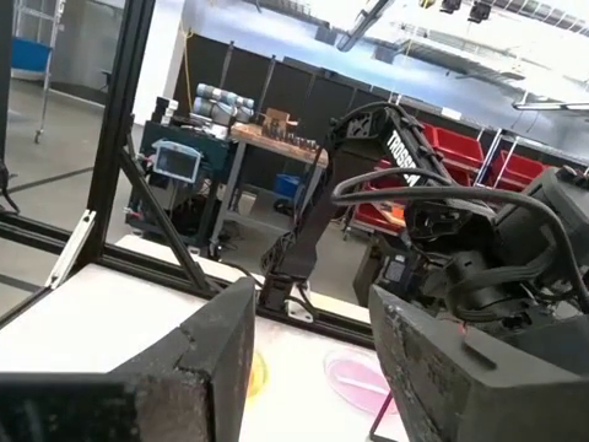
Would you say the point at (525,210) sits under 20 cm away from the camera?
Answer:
no
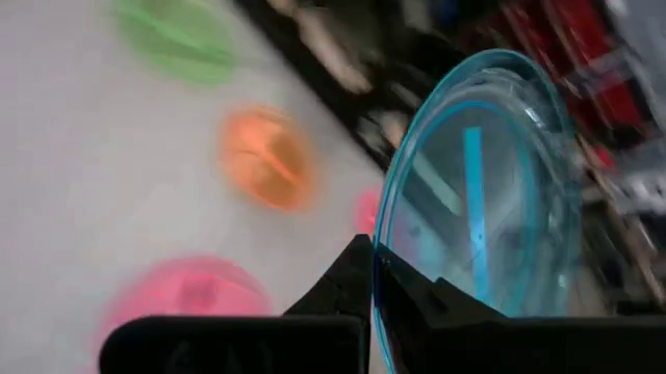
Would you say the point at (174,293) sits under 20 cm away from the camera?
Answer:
no
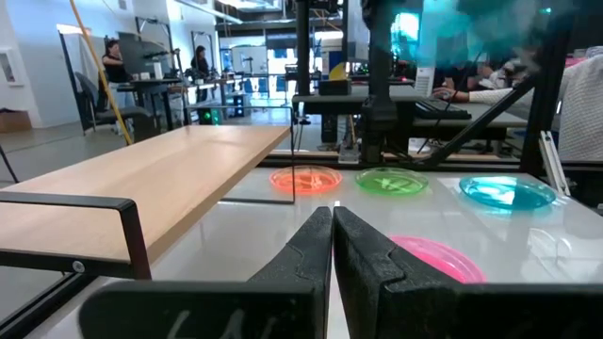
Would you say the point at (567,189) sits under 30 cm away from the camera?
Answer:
no
